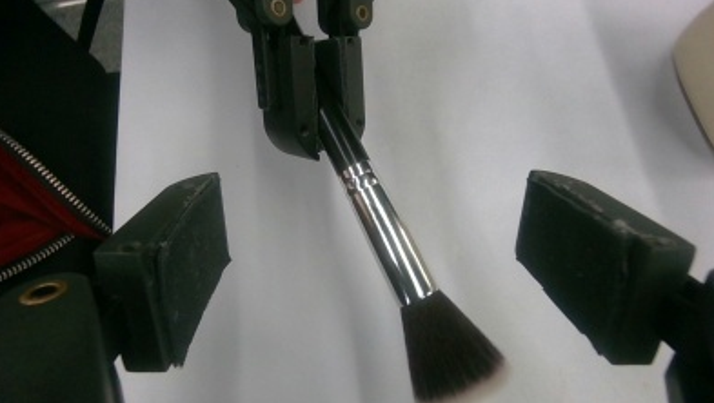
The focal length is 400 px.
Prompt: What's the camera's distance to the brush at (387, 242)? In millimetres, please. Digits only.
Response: 120

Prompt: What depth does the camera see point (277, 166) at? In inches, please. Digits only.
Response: 8.1

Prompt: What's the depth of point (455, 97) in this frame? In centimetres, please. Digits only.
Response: 21.3

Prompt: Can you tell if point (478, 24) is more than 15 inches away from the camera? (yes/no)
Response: No.

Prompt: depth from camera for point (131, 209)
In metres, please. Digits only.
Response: 0.203

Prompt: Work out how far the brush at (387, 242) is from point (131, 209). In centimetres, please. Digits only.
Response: 15.3

